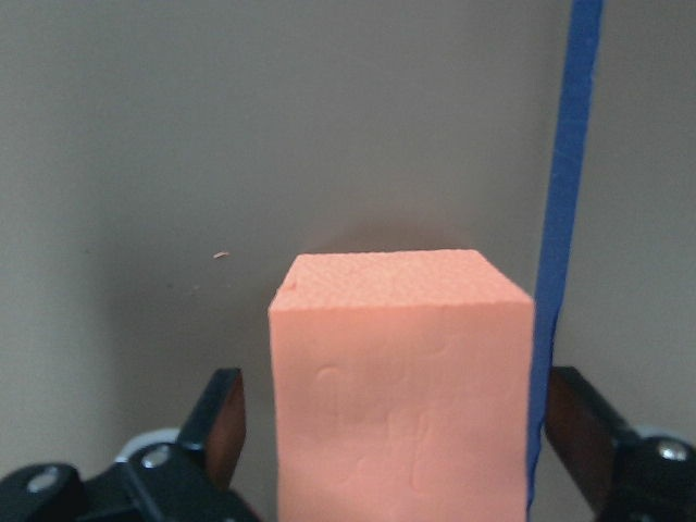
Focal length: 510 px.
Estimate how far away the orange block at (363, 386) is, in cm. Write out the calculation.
True size ~ 5.6 cm
Opposite edges: (274, 386), (527, 386)
Apparent size = 527 - 274 = 253 px
Distance from the camera = focal length * true size / apparent size = 510 * 5.6 / 253 = 11.3 cm
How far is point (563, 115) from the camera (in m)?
0.160
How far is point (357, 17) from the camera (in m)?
0.154
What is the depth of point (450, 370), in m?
0.112
